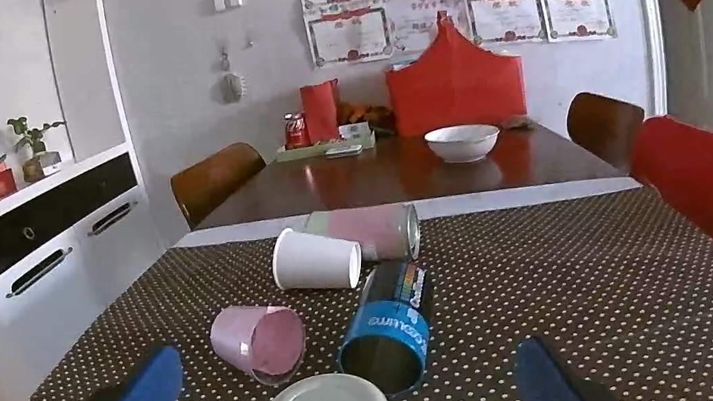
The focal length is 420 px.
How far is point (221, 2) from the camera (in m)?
1.357
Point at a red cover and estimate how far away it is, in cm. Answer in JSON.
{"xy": [458, 83], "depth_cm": 118.3}
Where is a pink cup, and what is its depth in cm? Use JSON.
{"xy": [261, 342], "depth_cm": 34.2}
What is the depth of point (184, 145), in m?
1.596
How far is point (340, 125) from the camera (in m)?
1.377
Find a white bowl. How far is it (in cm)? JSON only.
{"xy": [473, 147], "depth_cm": 87.3}
